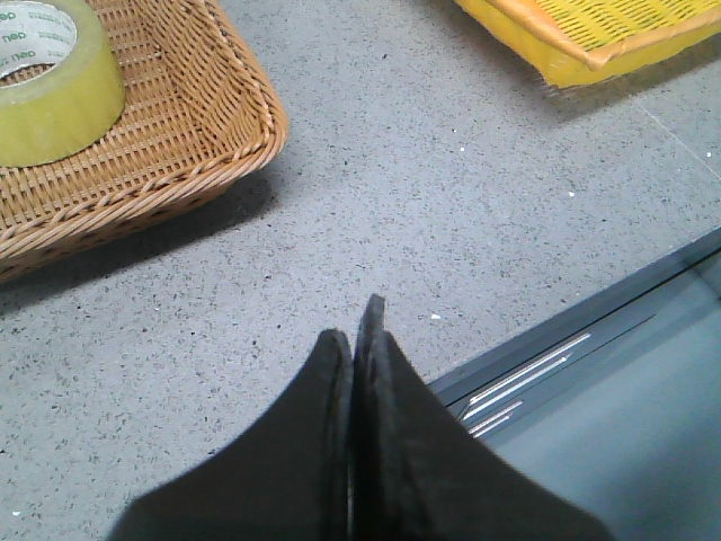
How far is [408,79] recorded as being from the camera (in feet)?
1.417

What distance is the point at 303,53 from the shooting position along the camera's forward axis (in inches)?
17.37

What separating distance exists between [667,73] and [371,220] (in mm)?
288

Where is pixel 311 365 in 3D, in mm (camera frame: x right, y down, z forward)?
(-9, 22, 102)

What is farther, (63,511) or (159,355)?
(159,355)

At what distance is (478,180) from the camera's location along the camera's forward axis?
380 millimetres

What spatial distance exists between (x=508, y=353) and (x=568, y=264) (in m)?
0.071

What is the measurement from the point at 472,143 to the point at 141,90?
236 millimetres

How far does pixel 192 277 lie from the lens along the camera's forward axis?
32.6 centimetres

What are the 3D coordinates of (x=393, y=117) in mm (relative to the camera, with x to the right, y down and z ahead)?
(24, -94, 408)

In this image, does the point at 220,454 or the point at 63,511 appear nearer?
the point at 220,454

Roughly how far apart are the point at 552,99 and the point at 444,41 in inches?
4.02

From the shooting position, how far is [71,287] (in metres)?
0.318

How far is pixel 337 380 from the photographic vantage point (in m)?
0.097

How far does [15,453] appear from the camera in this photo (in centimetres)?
26.9

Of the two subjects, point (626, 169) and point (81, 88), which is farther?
point (626, 169)

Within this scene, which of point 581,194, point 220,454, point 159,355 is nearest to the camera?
point 220,454

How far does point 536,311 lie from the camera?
0.328m

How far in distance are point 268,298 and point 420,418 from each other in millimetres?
249

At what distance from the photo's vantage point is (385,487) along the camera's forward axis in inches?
2.77

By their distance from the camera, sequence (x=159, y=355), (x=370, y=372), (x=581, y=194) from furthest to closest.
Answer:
(x=581, y=194), (x=159, y=355), (x=370, y=372)

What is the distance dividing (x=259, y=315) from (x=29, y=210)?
152 mm

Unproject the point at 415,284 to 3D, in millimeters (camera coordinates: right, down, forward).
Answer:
(32, 24, 333)
